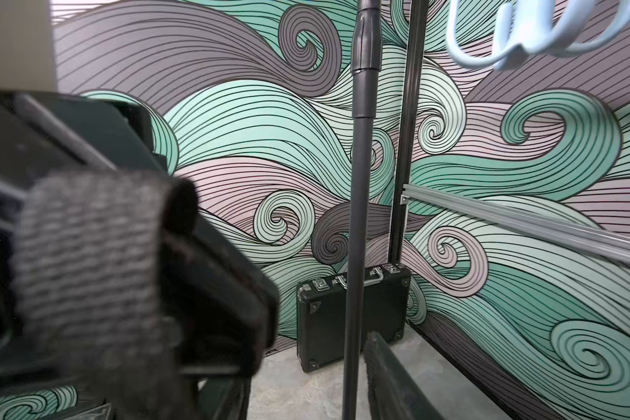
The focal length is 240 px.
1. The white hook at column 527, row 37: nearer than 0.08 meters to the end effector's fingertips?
No
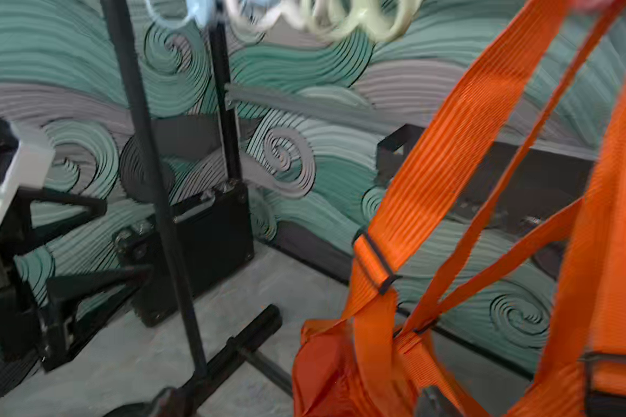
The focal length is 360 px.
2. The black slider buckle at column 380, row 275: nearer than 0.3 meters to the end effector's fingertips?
Yes
